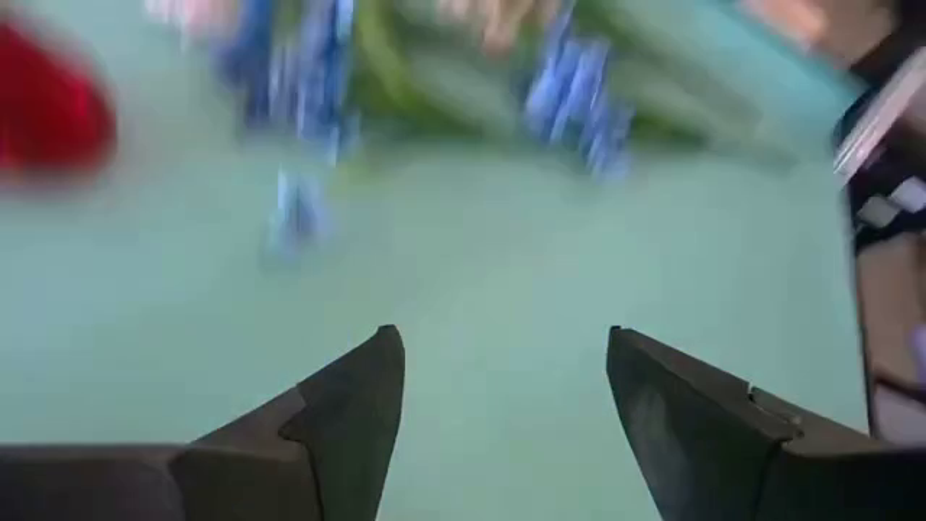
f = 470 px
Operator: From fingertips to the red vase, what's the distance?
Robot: approx. 220 mm
